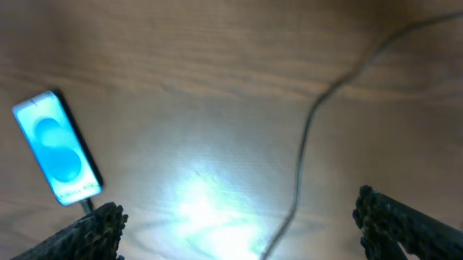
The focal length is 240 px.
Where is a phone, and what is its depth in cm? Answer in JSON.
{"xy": [42, 114], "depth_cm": 33.0}
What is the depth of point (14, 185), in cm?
35.8
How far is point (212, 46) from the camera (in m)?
0.313
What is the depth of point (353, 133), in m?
0.318
